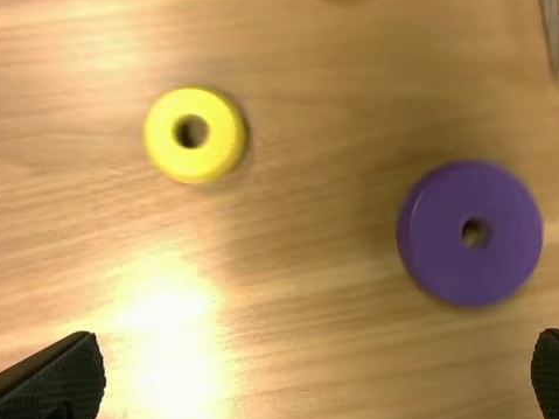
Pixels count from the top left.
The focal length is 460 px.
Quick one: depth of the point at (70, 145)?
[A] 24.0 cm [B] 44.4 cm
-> [A] 24.0 cm
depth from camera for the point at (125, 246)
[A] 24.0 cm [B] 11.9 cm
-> [A] 24.0 cm
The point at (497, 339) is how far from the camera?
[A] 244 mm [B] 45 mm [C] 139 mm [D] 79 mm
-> [A] 244 mm
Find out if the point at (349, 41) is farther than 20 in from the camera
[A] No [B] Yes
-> [A] No
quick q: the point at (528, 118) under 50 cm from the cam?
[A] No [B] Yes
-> [B] Yes
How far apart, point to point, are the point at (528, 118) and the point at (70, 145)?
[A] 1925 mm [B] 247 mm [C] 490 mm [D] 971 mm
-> [B] 247 mm
